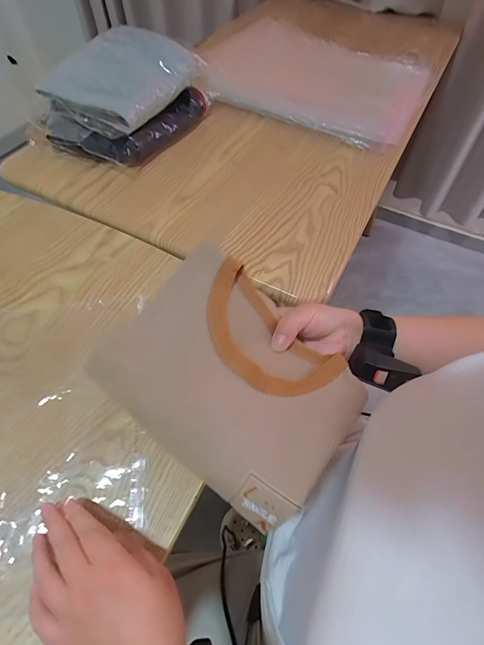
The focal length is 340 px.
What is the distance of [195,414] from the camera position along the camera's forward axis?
0.286 meters

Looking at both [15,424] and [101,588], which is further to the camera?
[15,424]

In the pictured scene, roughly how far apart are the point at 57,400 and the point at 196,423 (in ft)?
0.565

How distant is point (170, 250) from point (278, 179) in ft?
0.762

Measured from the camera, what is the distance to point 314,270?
18.18 inches

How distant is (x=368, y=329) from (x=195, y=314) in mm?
182

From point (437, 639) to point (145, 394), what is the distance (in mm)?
231

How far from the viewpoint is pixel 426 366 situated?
0.343 m

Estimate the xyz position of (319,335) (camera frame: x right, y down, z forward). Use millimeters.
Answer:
(78, 13, 347)

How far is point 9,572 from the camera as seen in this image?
0.283 metres

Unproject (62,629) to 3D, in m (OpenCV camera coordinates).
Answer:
(-0.126, 0.216, 0.239)

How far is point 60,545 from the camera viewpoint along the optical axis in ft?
0.871

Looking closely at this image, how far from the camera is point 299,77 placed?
77.2 centimetres

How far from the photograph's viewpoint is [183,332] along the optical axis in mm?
305

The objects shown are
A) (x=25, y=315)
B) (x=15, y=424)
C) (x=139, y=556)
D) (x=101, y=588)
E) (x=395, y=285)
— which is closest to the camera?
(x=101, y=588)

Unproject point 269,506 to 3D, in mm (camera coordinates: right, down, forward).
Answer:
(20, 136, 252)

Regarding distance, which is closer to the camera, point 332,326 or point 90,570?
point 90,570

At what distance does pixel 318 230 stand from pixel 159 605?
460mm

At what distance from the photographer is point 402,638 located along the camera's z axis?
0.157 metres

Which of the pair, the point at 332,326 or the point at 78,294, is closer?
the point at 332,326

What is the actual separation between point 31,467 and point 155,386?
156mm

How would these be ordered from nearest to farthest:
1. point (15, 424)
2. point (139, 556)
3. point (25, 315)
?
point (139, 556) → point (15, 424) → point (25, 315)

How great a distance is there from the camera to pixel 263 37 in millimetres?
783
